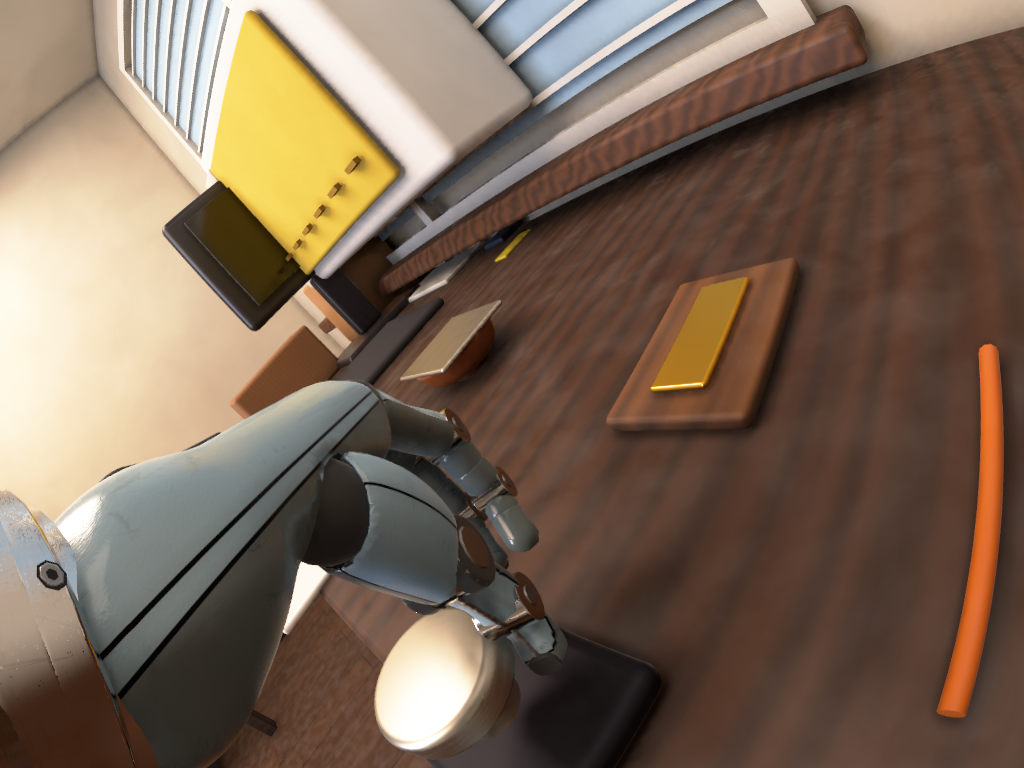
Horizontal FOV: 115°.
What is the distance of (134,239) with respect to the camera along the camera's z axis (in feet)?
5.903

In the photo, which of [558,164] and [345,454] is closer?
[345,454]

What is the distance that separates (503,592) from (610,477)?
0.151 meters

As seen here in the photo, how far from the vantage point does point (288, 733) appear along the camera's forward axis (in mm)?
1472

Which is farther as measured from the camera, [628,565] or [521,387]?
[521,387]

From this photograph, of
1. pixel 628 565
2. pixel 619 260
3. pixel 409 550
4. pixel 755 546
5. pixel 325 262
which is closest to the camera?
pixel 409 550

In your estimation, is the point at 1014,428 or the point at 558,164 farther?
the point at 558,164

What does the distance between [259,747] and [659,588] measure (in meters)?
2.163

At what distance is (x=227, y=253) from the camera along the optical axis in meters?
1.041

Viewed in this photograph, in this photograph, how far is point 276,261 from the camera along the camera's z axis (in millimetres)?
1112

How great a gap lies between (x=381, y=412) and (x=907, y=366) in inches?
8.97

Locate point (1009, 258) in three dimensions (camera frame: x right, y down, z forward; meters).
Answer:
(0.260, -0.066, 0.170)

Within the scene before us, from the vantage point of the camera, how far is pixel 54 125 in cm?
150.6

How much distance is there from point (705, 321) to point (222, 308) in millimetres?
2284

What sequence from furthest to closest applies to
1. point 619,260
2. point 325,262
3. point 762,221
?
point 325,262, point 619,260, point 762,221

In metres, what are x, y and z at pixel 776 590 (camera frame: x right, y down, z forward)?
(0.102, 0.079, 0.167)

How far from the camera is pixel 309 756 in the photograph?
4.303 ft

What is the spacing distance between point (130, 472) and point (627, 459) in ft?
0.852

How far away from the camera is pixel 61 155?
5.080 feet

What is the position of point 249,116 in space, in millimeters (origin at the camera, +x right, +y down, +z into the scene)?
(-490, -499, 773)

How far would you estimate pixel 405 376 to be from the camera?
0.579 metres

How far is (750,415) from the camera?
0.769 ft

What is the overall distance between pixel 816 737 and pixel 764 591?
0.064m
